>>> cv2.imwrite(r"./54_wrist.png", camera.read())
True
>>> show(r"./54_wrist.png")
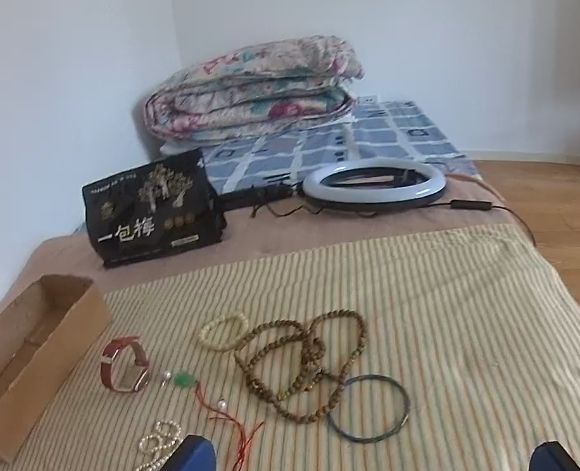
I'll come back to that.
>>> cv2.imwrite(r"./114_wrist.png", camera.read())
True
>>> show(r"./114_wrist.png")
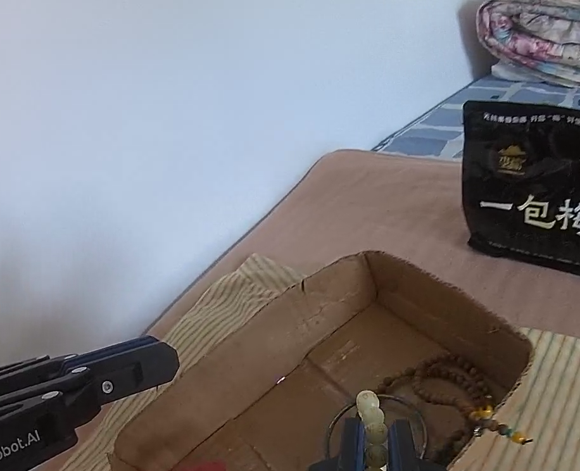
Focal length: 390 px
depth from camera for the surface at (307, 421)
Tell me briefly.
Somewhere near 263 millimeters.

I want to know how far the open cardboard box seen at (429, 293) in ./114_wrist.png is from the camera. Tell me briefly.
Close to 265 millimeters.

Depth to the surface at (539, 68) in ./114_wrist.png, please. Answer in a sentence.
It's 812 millimeters away.

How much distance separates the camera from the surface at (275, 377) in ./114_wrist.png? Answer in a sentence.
The depth is 302 millimeters.

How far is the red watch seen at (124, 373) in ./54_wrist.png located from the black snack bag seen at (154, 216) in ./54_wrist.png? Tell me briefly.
292 millimeters or so.

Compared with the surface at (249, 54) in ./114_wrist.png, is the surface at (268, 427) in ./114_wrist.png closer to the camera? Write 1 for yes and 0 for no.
1

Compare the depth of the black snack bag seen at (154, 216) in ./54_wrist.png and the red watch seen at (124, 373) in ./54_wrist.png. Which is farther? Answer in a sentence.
The black snack bag is further.

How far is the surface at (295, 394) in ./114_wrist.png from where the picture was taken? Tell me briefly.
About 287 millimeters.

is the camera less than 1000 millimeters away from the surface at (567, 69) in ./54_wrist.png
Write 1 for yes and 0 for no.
0

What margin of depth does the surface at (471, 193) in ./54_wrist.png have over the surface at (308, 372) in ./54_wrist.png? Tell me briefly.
Roughly 298 millimeters.

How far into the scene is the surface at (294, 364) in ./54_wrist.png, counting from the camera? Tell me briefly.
360 millimeters or so.

